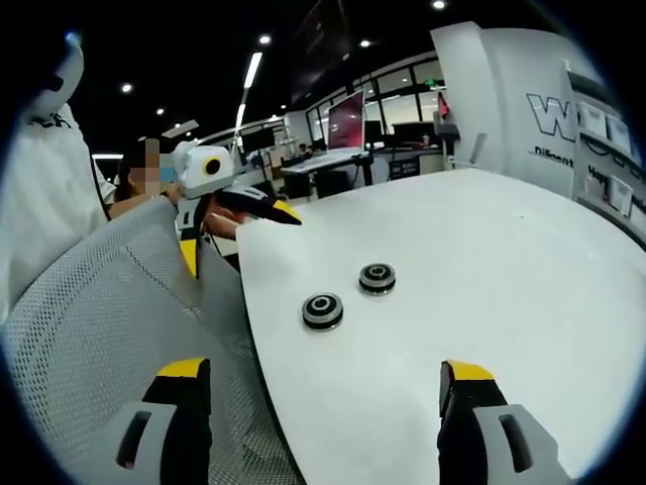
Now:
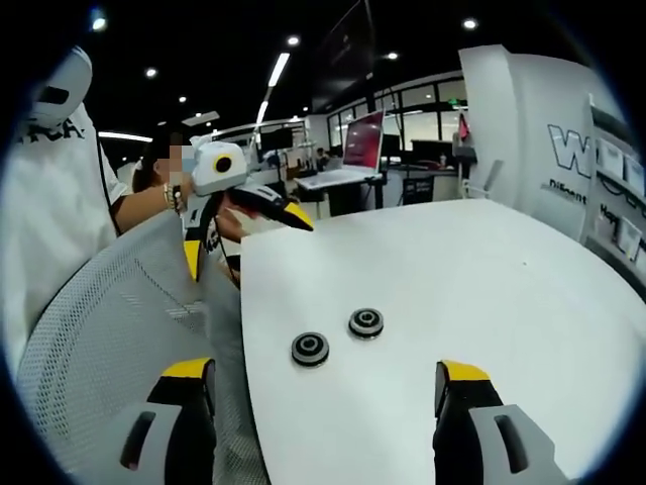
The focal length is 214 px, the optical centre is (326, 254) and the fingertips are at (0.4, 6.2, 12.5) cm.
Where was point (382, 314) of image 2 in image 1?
[392, 267]
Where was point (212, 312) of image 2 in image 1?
[212, 306]
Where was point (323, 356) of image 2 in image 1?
[337, 315]
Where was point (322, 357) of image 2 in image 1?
[336, 316]
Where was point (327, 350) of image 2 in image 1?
[341, 308]
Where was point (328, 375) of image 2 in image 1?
[343, 336]
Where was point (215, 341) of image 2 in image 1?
[216, 330]
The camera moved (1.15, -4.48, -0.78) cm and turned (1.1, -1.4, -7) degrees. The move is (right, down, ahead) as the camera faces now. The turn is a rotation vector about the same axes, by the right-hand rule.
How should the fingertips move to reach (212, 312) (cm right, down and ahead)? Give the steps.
In image 1: (212, 306)
Lens distortion: too large to triangulate
Estimated depth ~ 27.1 cm
Right of the camera ~ -16.4 cm
Down from the camera ~ 8.4 cm
Offset = (right, down, depth) - fingertips = (-16.4, 8.4, 27.1) - (0.4, 6.2, 12.5) = (-16.8, 2.2, 14.6) cm
Between the fingers? no
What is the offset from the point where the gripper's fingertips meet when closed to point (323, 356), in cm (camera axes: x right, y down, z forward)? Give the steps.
In image 1: (337, 315)
Lens distortion: too large to triangulate
Estimated depth ~ 21.0 cm
Right of the camera ~ -0.3 cm
Down from the camera ~ 10.8 cm
Offset = (right, down, depth) - fingertips = (-0.3, 10.8, 21.0) - (0.4, 6.2, 12.5) = (-0.7, 4.6, 8.5) cm
Between the fingers? no
